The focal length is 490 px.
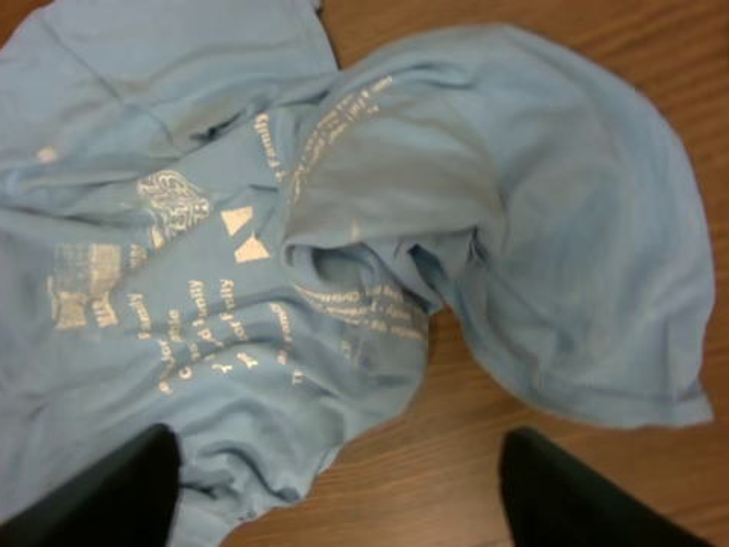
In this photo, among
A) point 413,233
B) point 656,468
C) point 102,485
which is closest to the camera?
point 102,485

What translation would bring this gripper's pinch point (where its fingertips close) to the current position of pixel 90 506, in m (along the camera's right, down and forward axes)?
(-0.030, -0.004, -0.033)

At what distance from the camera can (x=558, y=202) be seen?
28.7cm

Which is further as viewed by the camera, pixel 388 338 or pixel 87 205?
pixel 87 205

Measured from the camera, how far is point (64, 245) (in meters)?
0.346

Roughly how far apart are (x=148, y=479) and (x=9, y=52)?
1.263ft

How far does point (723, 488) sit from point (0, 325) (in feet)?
1.652

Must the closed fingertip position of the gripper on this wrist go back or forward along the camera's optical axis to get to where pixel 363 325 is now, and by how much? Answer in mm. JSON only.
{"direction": "forward", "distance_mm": 220}

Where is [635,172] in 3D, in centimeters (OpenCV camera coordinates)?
(15.0, -5.6, 27.9)

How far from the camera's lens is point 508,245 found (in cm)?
29.5

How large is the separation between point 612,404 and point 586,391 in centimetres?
1.7

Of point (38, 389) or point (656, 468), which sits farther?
point (38, 389)

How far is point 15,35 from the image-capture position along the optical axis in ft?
1.088

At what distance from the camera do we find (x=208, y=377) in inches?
13.23

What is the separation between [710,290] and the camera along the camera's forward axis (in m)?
0.283

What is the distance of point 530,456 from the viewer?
3.25 inches

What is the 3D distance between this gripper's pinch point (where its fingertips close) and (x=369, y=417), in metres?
0.239

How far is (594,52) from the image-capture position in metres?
0.283

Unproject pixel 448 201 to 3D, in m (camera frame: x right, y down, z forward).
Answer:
(0.047, -0.041, 0.280)

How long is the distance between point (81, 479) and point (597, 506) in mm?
71

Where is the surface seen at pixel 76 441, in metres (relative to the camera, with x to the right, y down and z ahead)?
(-0.217, 0.127, 0.359)

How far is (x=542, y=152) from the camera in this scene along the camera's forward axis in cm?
28.6

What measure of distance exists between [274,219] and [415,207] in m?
0.094

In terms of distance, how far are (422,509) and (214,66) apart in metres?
0.323

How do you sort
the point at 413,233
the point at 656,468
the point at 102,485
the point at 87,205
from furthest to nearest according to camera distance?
the point at 87,205 > the point at 656,468 > the point at 413,233 > the point at 102,485

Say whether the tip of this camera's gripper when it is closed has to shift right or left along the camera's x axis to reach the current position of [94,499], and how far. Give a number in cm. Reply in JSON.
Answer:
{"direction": "left", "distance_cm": 3.0}

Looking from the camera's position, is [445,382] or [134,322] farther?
[134,322]
